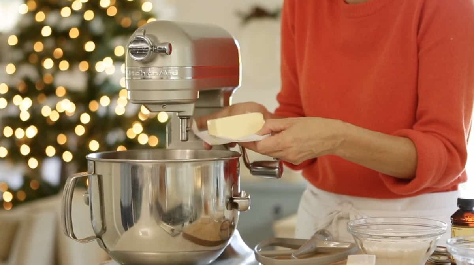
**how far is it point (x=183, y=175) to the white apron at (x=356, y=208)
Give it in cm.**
That's roughly 48.4cm.

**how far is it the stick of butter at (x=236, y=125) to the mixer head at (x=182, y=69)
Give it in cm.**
That's roughly 12.2cm.

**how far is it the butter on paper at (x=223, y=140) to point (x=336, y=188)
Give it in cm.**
That's roughly 33.0cm.

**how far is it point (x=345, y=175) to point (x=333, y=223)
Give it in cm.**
That's roughly 8.9cm.

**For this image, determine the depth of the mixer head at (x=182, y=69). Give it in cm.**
Maybe 146.5cm.

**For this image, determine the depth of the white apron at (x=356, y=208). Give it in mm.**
Approximately 1738mm.

